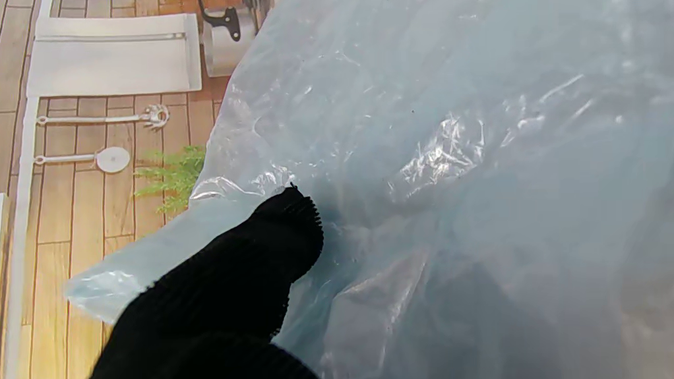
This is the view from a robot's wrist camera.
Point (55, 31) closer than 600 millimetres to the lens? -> yes
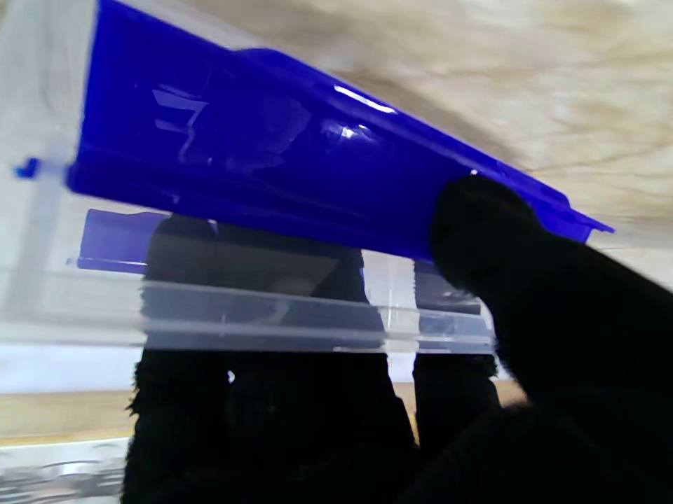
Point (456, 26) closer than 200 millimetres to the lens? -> yes
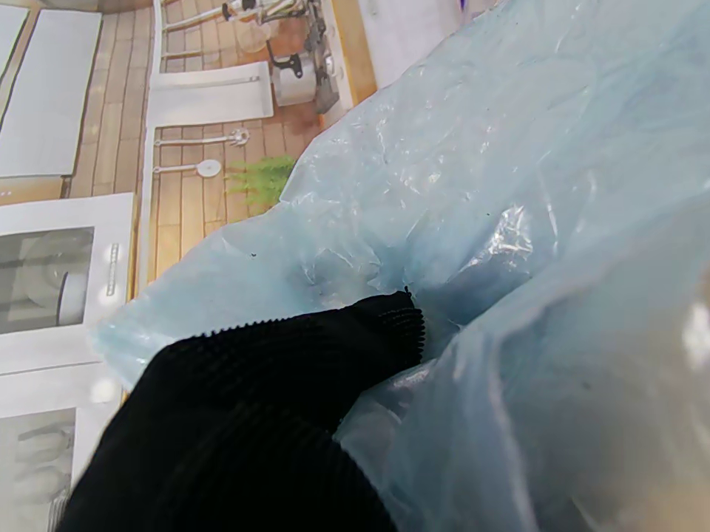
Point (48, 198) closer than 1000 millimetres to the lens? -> yes
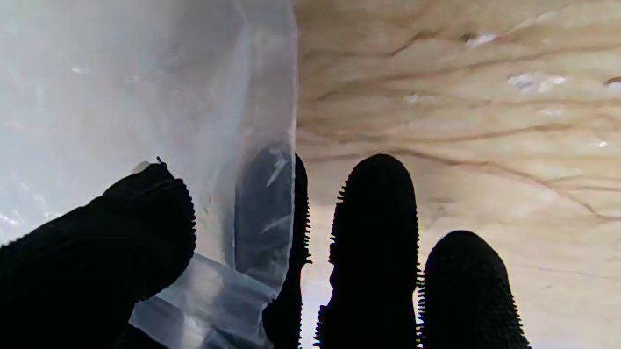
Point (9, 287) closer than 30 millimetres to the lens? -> no
